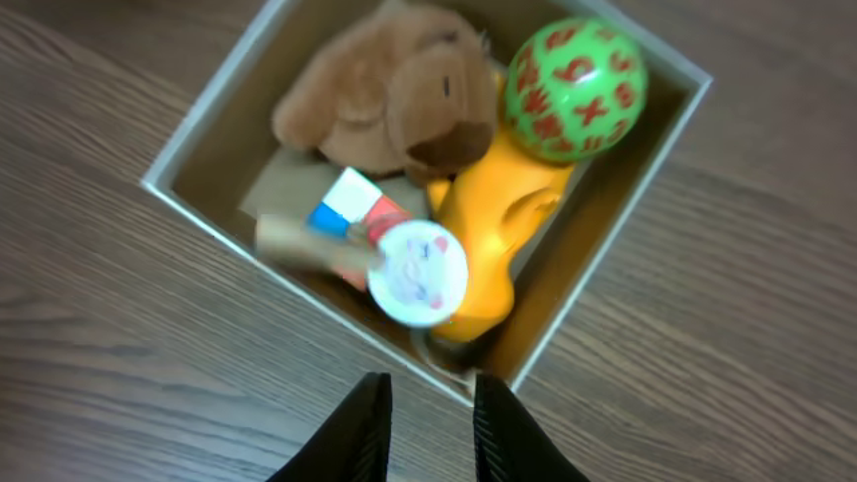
If the red-white-blue cube at (351, 208) tows the yellow toy at (496, 228) behind it, which way is the pair heading in the image, left or right?
(A) right
(B) left
Answer: B
From the camera's view, does putting your hand on the left side of the red-white-blue cube at (351, 208) and pushing move the red-white-blue cube at (351, 208) toward the yellow toy at (496, 228)?
(A) no
(B) yes
Answer: B
